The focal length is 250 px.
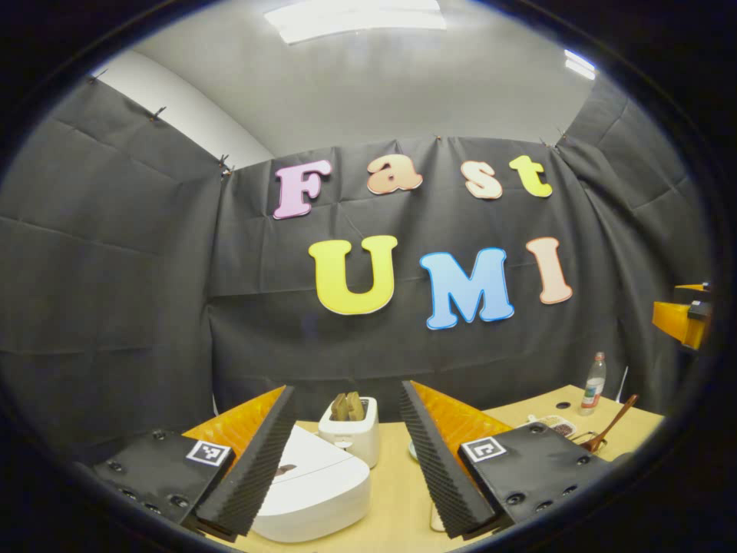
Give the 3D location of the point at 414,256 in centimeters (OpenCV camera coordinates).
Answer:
(18.1, -8.9, 93.6)

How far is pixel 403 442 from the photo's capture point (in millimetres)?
616

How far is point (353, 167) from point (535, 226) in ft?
2.92

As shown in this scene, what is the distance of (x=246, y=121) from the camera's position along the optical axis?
1.96 meters

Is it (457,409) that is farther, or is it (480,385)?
(480,385)

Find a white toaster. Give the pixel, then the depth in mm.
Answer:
(354,431), 459 mm

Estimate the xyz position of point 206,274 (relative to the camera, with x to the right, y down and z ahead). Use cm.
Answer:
(-77.7, -1.4, 99.4)

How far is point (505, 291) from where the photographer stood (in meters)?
0.83

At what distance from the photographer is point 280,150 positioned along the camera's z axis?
2.53 meters

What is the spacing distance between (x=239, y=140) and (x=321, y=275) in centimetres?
222.2

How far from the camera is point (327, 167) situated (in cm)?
109.7

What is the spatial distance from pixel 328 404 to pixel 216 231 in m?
1.10

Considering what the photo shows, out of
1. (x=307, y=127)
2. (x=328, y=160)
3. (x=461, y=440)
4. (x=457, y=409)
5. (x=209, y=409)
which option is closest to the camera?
(x=461, y=440)

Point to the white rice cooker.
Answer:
[312,484]

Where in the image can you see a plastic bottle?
(593, 384)

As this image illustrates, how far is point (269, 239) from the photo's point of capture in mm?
1034

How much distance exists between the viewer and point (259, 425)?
8.8 cm

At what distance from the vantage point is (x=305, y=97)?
175.1 cm

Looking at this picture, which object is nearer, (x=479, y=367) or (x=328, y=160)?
(x=479, y=367)

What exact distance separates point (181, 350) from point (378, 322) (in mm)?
831
